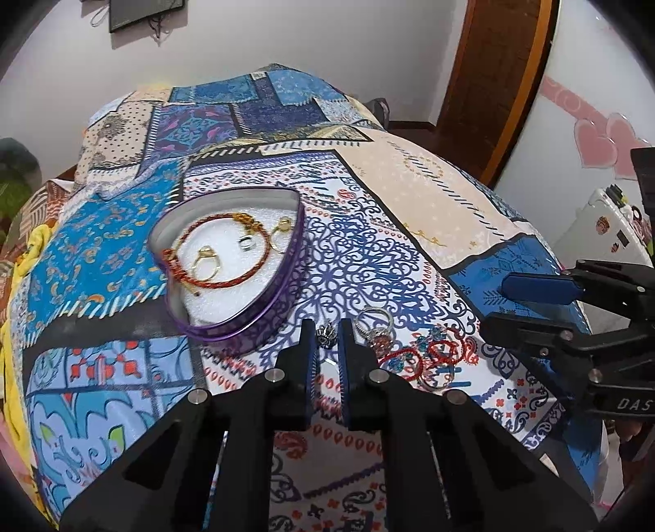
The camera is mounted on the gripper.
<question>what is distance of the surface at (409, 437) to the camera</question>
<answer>5.1 centimetres or so.</answer>
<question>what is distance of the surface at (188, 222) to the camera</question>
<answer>14.5 centimetres or so.</answer>
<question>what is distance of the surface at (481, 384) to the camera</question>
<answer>10.7 centimetres or so.</answer>
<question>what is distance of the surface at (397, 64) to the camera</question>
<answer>132.2 centimetres or so.</answer>
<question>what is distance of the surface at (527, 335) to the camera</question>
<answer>8.5 centimetres or so.</answer>
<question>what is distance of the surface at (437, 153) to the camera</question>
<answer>176.3 centimetres or so.</answer>
